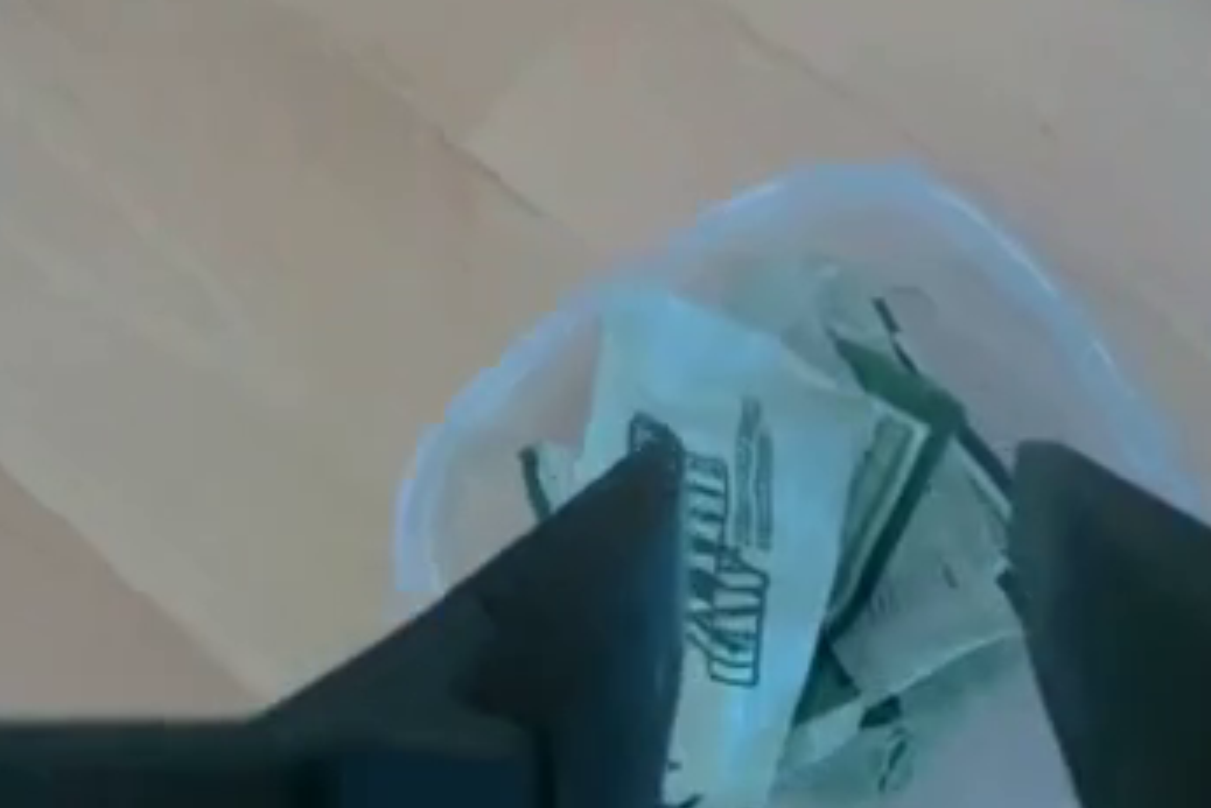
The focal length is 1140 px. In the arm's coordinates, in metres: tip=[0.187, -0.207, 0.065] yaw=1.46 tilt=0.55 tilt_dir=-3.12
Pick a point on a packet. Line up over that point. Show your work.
Packet: at (722, 564)
Where the gripper would land: (831, 516)
Error right in the picture ≈ -0.011 m
Error up in the picture ≈ -0.004 m
Picture right, in the arm's axes = (cos(yaw), sin(yaw)) = (cos(1.46), sin(1.46)) = (0.111, 0.994)
Picture up, in the arm's axes = (-sin(yaw), cos(yaw)) = (-0.994, 0.111)
Move = error right * picture right + error up * picture up = -0.011 * (0.111, 0.994) + (-0.004) * (-0.994, 0.111) = (0.003, -0.011) m
New position = tip + move = (0.187, -0.207) + (0.003, -0.011) = (0.190, -0.218) m
Distance to move = sqrt(0.003^2 + (-0.011)^2) = 0.011 m
Lined up already (within 0.02 m)? 0.011 < 0.02, so yes
